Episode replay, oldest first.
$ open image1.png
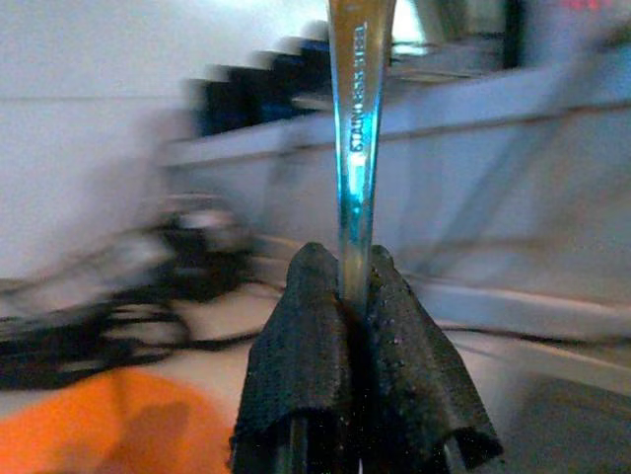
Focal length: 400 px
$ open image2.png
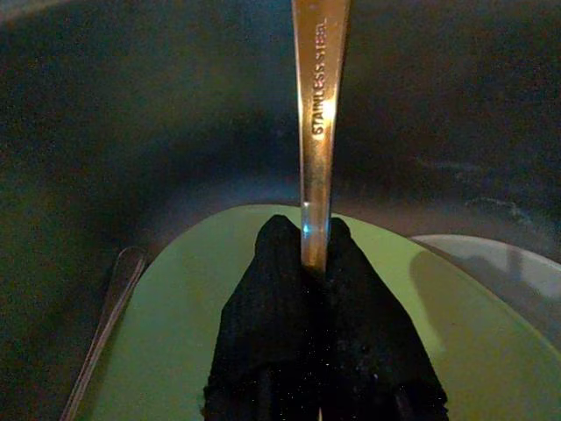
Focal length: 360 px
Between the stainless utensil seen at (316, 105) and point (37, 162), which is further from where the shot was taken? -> point (37, 162)
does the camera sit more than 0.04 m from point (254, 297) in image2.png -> Yes.
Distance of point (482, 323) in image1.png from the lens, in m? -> 0.378
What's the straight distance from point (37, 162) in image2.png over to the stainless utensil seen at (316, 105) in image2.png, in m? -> 0.141
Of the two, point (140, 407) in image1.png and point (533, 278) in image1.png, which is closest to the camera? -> point (140, 407) in image1.png
